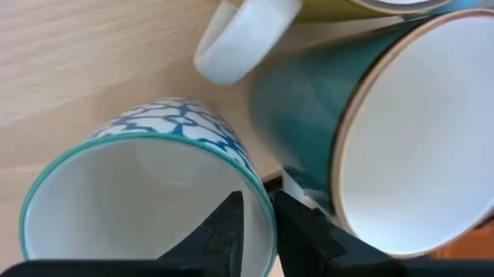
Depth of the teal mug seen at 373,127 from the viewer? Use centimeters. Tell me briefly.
Looks like 9.5 cm.
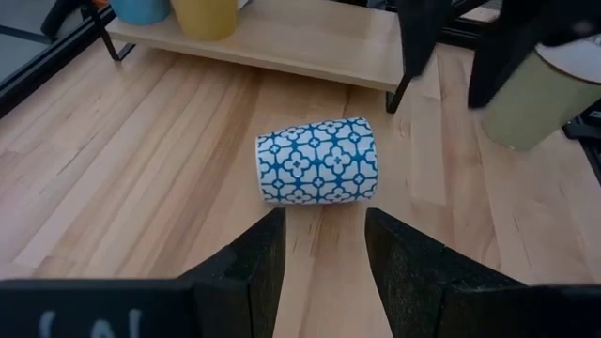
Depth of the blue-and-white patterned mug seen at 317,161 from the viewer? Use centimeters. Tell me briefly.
Looks like 26.5 cm.
